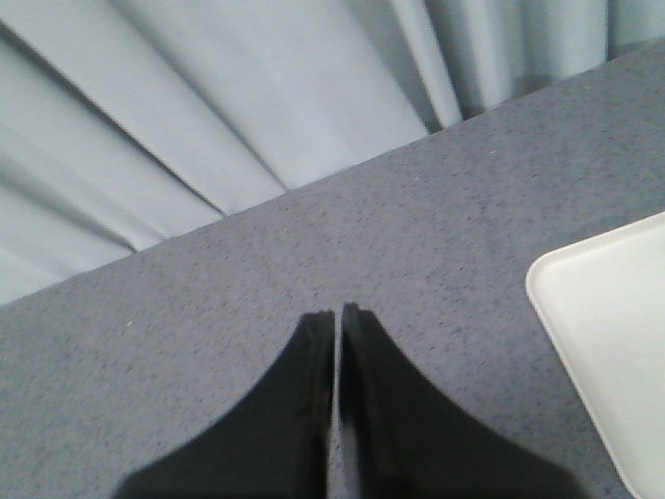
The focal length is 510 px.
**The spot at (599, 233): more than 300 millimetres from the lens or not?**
Yes

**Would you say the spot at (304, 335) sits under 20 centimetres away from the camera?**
Yes

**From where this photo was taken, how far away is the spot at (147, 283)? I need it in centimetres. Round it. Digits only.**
65

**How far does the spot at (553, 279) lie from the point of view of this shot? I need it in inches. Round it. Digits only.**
18

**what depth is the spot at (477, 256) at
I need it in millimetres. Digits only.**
503

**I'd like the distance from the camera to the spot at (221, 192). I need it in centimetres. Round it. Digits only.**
62

